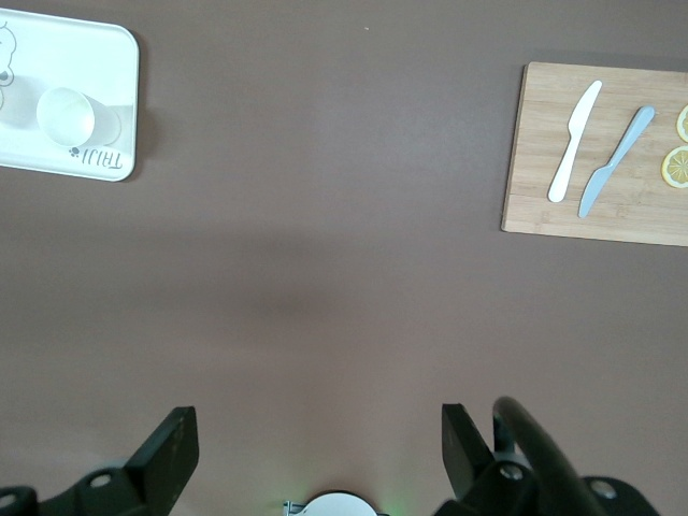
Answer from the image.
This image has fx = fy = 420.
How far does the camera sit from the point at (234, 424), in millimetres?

707 millimetres

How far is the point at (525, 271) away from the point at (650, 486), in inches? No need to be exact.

18 inches

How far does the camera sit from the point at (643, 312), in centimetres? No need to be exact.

65 centimetres

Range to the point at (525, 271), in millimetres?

642 millimetres

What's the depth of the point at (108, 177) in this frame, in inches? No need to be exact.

25 inches

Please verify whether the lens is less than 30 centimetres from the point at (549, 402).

no

